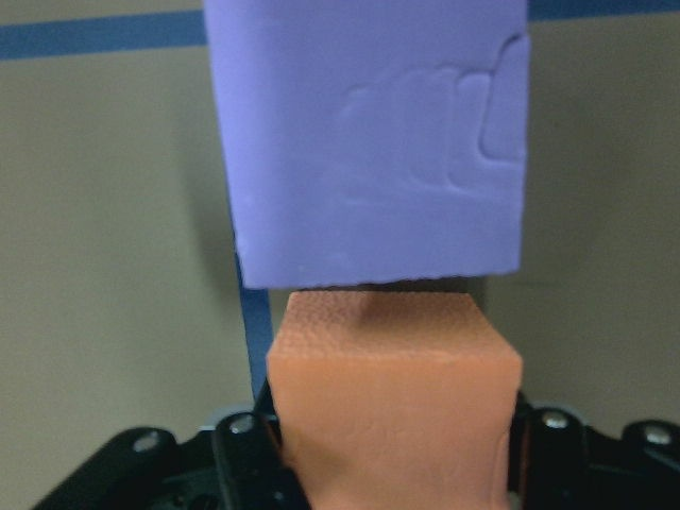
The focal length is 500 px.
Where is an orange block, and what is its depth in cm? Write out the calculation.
Position in the image: (395, 385)
Endpoints: (274, 400), (514, 400)
Size in the image = 514 - 274 = 240 px
True size ≈ 5.6 cm
Distance = focal length × true size / size in the image = 500 × 5.6 / 240 = 11.7 cm
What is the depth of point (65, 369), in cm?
18.2
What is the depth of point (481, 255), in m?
0.10
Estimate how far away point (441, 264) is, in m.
0.10
